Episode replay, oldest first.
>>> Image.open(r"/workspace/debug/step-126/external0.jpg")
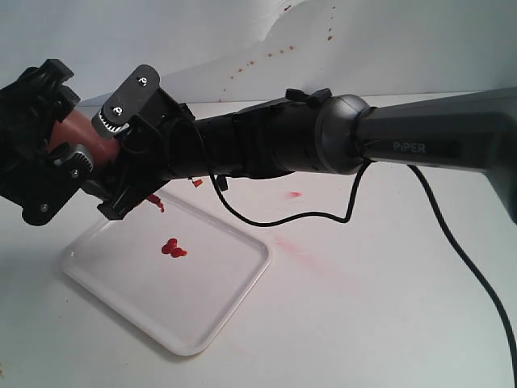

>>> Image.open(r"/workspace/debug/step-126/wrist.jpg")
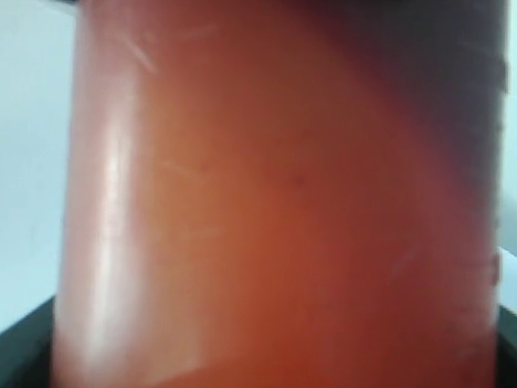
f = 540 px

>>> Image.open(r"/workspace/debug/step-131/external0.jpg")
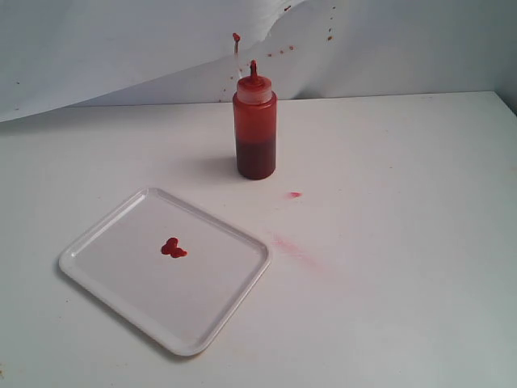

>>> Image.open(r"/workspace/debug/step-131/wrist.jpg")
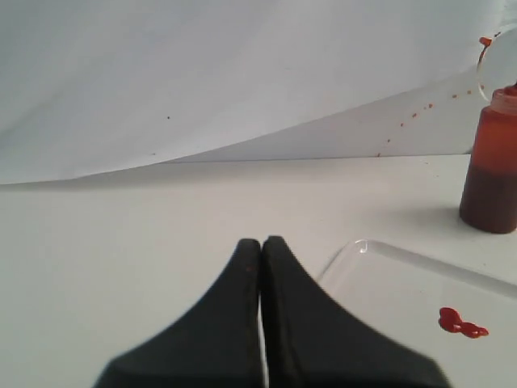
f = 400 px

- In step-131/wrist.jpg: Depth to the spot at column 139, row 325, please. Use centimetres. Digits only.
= 36.4
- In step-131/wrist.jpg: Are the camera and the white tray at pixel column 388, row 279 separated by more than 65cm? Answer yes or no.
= No
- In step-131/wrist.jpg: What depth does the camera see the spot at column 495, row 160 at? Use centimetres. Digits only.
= 46.1
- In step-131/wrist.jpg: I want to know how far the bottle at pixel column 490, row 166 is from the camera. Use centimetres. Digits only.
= 46.6
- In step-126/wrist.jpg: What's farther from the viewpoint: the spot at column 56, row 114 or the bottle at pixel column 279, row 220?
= spot at column 56, row 114
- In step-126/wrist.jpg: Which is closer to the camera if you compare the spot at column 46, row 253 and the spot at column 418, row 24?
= spot at column 418, row 24
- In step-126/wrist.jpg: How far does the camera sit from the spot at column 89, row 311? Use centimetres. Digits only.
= 7.9
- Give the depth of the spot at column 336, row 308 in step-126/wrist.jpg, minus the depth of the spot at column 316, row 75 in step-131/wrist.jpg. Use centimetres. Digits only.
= -50.0
